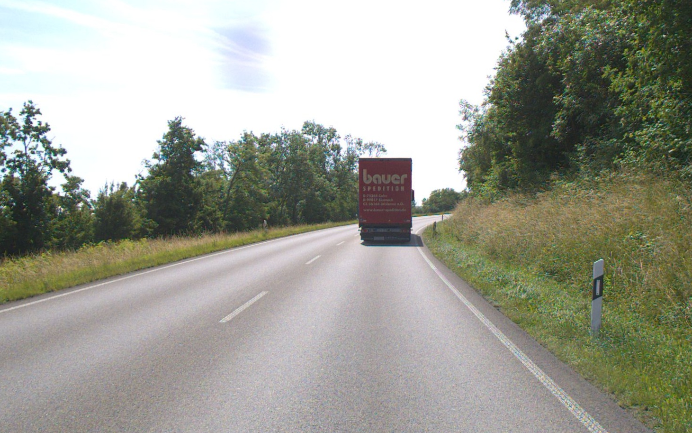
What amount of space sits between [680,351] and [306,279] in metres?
10.3

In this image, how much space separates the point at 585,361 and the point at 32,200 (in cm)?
4442

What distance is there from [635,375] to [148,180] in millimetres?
69011

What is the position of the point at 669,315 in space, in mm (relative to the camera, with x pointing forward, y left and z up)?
(10513, -4539, -1321)

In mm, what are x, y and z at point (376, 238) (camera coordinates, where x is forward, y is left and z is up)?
(35957, -1468, -1003)

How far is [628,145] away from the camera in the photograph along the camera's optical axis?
73.6 ft

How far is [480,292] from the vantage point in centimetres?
1467

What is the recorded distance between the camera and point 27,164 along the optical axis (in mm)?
47935

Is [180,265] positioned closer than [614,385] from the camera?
No

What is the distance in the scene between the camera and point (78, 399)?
6.45 meters

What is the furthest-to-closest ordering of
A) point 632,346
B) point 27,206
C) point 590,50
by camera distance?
point 27,206 > point 590,50 > point 632,346

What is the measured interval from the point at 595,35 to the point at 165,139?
58657 millimetres

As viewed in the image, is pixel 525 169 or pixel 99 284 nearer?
pixel 99 284

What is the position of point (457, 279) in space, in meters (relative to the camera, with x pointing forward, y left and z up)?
(17.54, -2.58, -1.37)

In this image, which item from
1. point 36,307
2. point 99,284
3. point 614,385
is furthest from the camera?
point 99,284

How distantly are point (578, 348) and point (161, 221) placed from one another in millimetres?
65745

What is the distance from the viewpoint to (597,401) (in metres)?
6.35

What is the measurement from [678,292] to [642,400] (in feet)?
17.3

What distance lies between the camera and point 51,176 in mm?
49086

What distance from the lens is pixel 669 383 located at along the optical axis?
21.6ft

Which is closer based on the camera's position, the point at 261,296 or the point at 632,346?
the point at 632,346

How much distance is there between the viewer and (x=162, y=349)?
28.5 ft

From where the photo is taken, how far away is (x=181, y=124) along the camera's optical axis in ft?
251
